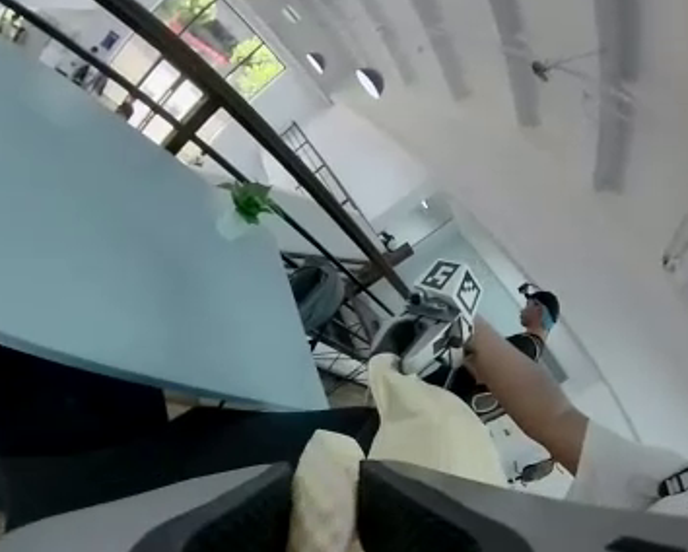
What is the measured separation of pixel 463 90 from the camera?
15.634 ft

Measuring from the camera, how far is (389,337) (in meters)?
0.444

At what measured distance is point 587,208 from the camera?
338.5 cm

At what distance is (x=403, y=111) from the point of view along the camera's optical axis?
19.261ft

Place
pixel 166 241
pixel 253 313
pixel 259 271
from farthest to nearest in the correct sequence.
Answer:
pixel 259 271
pixel 253 313
pixel 166 241

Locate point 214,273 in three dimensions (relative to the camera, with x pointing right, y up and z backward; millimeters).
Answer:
(-344, 14, -744)

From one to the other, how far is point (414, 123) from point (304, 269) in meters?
5.354

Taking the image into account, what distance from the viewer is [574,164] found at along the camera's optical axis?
340.3 cm

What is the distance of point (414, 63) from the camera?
5337 mm

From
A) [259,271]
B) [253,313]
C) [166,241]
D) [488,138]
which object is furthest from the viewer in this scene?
[488,138]

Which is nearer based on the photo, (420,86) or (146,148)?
(146,148)

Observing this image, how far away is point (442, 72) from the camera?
4.817m

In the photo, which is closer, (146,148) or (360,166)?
(146,148)

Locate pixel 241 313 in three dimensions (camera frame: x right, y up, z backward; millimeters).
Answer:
(-270, -97, -745)

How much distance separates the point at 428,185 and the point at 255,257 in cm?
455.0

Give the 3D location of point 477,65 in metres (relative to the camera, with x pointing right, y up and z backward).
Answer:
(2.066, 3.324, -3.996)

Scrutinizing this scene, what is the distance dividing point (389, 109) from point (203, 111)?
6.173m

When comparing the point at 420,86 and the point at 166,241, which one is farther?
the point at 420,86

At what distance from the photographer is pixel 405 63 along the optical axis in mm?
5547

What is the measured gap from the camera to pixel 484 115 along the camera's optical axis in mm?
4654

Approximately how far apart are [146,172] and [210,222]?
0.797ft

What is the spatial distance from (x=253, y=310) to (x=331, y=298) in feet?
2.375

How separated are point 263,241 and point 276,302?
0.303 metres
